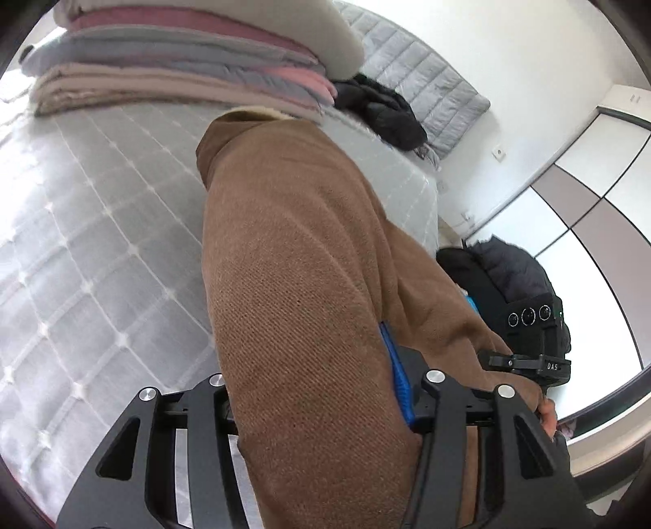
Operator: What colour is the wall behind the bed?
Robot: White
Operator: What's the depth to point [256, 400]? [cm]
Robot: 6.0cm
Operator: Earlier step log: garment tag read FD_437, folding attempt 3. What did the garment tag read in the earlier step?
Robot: The garment tag read FD_437.
Operator: What is the depth value of the grey quilted headboard at [427, 85]? [cm]
Robot: 133.8cm
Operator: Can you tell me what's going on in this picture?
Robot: Grippers are holding a brown garment over a bed with a grey quilted cover, with a stack of folded bedding and some dark clothing nearby.
Operator: What's the range from the camera to the black jacket at [382, 110]? [cm]
Robot: 105.3cm
Operator: how far away is the large brown garment at [301, 293] from the camera in this shot
[cm]
Robot: 7.7cm
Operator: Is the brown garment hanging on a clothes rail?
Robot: No, it is being held up over the bed.
